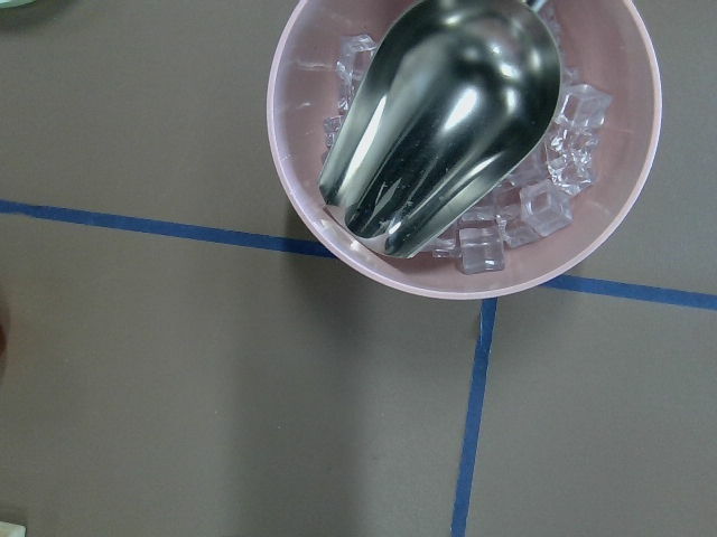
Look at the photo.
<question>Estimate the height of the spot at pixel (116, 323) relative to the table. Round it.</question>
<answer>Its height is 0 cm.</answer>
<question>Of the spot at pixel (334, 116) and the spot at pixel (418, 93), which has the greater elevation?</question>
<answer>It's the spot at pixel (418, 93).</answer>
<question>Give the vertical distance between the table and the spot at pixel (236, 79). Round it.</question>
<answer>It's 0 cm up.</answer>
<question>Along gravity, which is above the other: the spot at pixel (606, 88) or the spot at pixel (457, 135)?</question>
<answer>It's the spot at pixel (457, 135).</answer>
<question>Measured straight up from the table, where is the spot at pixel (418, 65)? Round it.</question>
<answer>Its height is 9 cm.</answer>
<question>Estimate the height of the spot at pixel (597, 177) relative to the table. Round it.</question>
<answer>Its height is 5 cm.</answer>
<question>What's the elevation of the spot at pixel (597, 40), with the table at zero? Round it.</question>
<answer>It's 6 cm up.</answer>
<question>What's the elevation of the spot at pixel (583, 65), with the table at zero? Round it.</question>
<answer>Its height is 5 cm.</answer>
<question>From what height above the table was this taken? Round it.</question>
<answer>It's 36 cm up.</answer>
